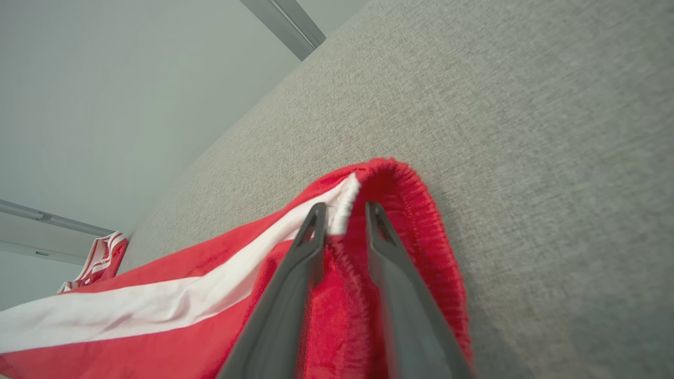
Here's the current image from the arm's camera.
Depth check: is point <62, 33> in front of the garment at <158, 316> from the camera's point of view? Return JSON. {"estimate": false}
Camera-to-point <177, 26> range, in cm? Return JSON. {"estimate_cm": 46.2}
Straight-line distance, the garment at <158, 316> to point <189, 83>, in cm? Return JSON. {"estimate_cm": 54.3}
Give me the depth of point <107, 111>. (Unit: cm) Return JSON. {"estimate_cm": 56.4}
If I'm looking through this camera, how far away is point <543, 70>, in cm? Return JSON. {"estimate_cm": 9.7}
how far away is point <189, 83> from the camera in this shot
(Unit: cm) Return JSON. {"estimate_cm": 54.8}
